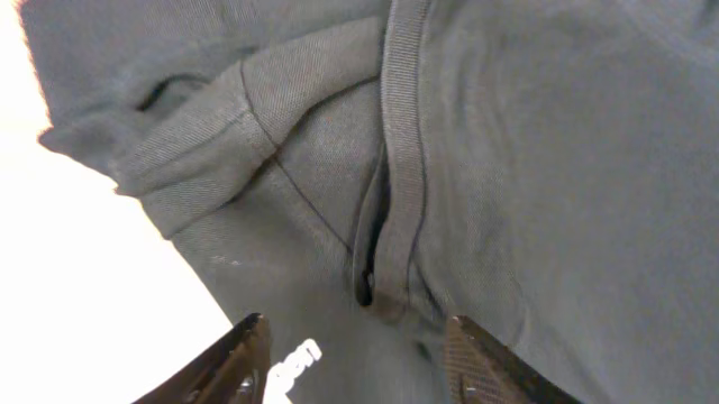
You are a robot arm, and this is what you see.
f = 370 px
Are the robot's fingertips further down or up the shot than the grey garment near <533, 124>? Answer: down
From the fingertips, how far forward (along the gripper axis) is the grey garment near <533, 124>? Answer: 106 mm
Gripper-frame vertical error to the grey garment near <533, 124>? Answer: up by 32 mm
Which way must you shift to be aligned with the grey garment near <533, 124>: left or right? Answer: right
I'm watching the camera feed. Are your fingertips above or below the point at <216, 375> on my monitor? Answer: above
